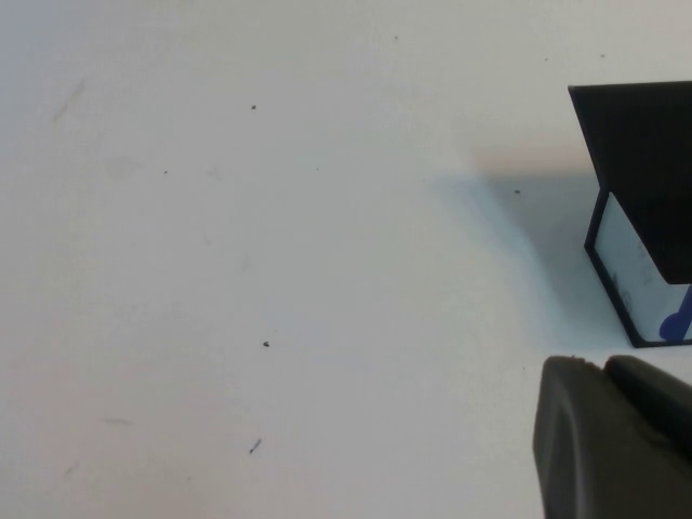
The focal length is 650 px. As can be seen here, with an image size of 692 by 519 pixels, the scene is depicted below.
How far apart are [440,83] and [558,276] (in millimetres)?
198

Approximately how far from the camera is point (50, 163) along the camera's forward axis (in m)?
0.39

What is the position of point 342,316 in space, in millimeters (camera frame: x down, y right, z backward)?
(19, 0, -295)

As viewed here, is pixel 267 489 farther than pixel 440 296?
No

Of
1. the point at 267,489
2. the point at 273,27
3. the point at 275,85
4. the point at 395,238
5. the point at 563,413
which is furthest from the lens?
the point at 273,27

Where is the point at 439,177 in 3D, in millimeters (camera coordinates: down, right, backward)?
(-55, 55, -373)

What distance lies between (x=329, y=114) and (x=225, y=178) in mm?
92

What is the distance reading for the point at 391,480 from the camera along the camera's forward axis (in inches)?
9.24

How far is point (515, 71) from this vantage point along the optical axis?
1.523ft

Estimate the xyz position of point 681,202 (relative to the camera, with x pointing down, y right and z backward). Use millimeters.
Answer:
(-30, 142, -277)

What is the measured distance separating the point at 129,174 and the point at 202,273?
0.10 metres

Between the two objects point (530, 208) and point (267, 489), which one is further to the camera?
point (530, 208)

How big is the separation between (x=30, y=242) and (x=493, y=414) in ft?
0.80

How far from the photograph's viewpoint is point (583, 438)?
84 millimetres

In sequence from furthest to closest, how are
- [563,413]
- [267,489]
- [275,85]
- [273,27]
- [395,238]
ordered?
[273,27], [275,85], [395,238], [267,489], [563,413]

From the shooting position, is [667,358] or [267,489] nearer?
[267,489]

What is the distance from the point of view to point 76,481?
0.781 ft

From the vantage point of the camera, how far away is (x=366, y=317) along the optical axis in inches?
11.56

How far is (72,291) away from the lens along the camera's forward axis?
0.31m

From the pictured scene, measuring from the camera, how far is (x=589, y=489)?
0.240 ft

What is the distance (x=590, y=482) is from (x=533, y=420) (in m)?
0.19

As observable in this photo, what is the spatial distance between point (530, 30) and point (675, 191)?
27.9cm

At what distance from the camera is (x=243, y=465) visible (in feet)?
0.79
